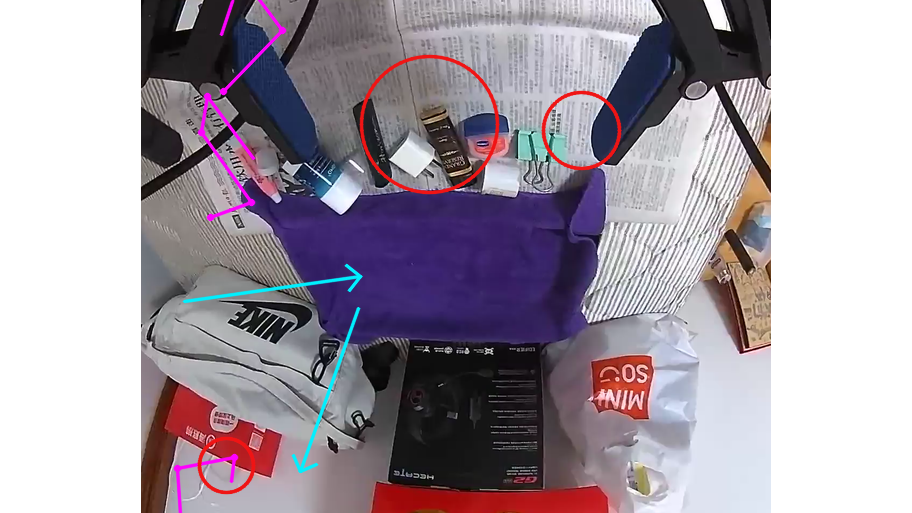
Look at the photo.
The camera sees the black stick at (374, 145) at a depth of 26 cm.
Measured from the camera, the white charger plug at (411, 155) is 26 cm away.
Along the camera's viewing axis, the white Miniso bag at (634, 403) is 34 cm out.
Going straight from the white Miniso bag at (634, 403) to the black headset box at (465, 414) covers 23 cm.
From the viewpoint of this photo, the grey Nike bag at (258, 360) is 39 cm away.
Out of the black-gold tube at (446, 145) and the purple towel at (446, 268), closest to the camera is the black-gold tube.
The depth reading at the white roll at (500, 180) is 27 cm.
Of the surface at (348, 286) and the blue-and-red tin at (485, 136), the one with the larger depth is the surface at (348, 286).
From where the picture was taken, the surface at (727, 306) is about 59 cm away.
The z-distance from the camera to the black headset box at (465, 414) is 43 cm.
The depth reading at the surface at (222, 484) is 41 cm.
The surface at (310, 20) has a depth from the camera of 19 cm.
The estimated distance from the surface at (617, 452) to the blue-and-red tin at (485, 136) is 35 cm.
